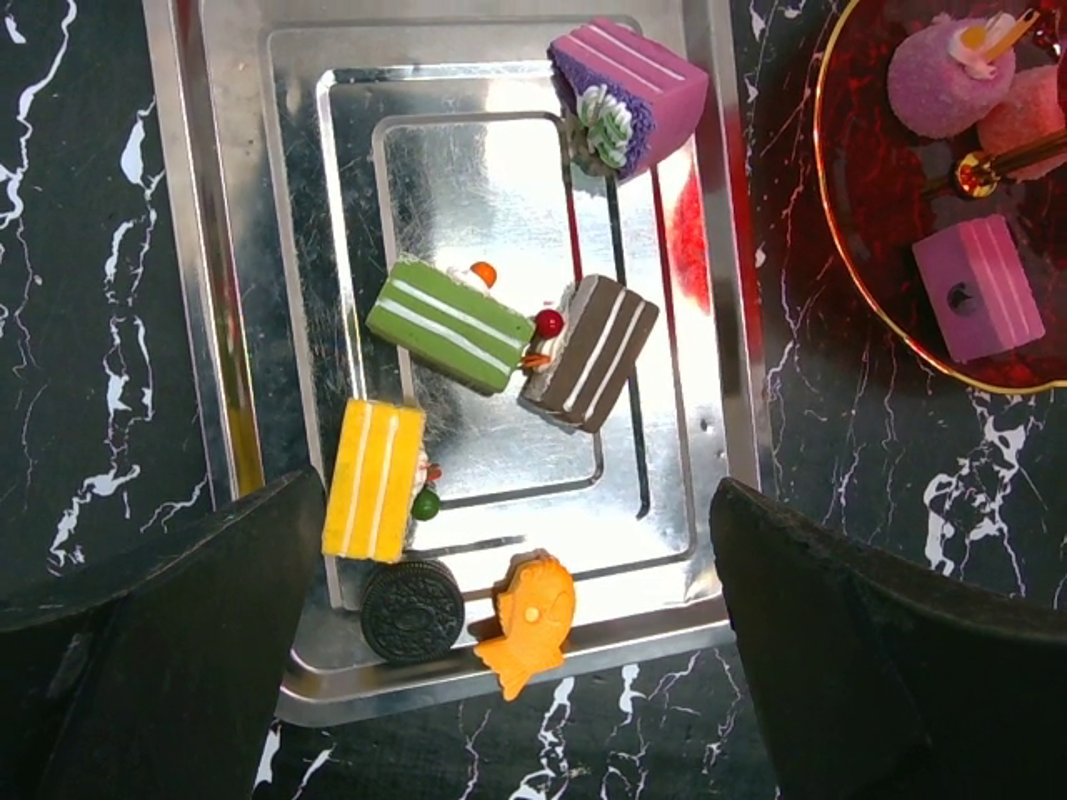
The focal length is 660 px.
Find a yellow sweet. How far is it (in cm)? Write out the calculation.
Location: (369, 509)
Edges: (360, 557), (387, 404)
Span in the image = √((387 - 360)² + (557 - 404)²) = 155 px
Real span ≈ 6.3 cm
Distance from the camera = focal length × real span / span in the image = 660 × 6.3 / 155 = 26.8 cm
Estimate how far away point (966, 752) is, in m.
0.06
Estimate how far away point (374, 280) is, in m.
0.29
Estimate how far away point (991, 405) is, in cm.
35.6
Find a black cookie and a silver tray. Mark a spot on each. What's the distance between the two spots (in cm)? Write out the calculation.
Black cookie: pixel (412, 600), depth ≈ 28.6 cm
Silver tray: pixel (342, 134), depth ≈ 28.7 cm
Offset in the image plane ≈ 20.8 cm
Depth offset = 28.7 - 28.6 = 0.1 cm
Straight-line distance = √(offset in the image plane² + depth offset²) = √(20.8² + 0.1²) = 20.8 cm
